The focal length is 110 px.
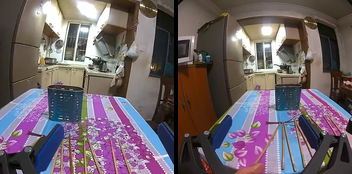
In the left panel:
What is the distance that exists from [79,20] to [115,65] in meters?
2.264

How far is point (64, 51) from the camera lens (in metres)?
3.637

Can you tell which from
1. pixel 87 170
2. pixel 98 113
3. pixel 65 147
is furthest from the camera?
pixel 98 113

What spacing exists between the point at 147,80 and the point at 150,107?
1.758ft

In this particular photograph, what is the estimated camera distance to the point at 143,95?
1713 mm

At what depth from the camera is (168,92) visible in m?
1.671

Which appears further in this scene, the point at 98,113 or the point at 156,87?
the point at 156,87

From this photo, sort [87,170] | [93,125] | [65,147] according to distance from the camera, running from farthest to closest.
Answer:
1. [93,125]
2. [65,147]
3. [87,170]

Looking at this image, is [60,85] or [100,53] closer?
[60,85]

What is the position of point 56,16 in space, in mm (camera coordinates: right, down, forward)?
(-863, -1775, 2405)

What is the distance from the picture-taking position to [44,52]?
3.180m

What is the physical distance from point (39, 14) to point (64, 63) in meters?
2.487

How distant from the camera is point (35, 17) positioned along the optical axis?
3.230ft

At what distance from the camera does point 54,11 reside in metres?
2.103

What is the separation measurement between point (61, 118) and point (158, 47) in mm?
1942

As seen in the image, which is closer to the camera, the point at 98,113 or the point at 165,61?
the point at 98,113

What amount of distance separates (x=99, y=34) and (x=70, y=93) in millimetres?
2326

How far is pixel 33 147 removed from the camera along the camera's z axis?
6.9 centimetres

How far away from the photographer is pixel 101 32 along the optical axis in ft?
7.519

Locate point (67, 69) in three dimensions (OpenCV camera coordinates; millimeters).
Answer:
(-572, -495, 3247)

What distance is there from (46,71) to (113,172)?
2.025 m

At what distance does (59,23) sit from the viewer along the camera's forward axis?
9.399 feet

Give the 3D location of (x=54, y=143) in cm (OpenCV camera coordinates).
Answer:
(-3.1, 4.8, 8.7)
